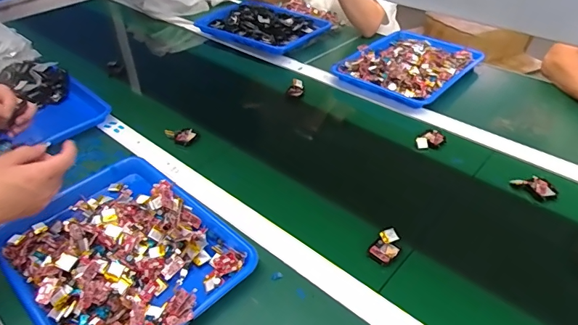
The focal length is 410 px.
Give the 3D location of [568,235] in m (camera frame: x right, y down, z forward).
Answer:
(0.720, 0.188, 1.066)

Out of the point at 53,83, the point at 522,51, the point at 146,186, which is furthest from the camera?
the point at 522,51

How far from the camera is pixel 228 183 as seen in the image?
72.0 centimetres

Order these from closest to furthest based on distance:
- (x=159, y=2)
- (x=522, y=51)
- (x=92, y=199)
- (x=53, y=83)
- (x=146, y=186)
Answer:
(x=92, y=199) → (x=146, y=186) → (x=53, y=83) → (x=159, y=2) → (x=522, y=51)

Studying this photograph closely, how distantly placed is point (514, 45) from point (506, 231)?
1413mm

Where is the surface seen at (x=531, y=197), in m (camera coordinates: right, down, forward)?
(0.388, 0.056, 0.661)

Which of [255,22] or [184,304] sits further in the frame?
[255,22]

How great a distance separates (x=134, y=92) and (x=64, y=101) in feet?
2.228

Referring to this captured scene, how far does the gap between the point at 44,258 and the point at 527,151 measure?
77.9cm

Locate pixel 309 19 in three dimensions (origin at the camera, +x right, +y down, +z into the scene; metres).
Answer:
(0.056, -0.387, 1.116)

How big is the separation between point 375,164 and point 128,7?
97.7cm

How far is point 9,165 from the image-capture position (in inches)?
20.52

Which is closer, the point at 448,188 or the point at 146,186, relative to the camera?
the point at 146,186

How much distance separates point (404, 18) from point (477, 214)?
5.669ft

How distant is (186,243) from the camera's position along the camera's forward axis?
1.819ft

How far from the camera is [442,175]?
4.227 feet

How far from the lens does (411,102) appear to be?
0.845 m

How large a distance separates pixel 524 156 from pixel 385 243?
340 mm

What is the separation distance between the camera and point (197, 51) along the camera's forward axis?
4.875 ft

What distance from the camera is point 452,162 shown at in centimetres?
73.4

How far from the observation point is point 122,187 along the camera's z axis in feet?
2.262

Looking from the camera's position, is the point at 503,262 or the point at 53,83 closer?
the point at 53,83

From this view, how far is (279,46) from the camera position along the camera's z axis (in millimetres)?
1018
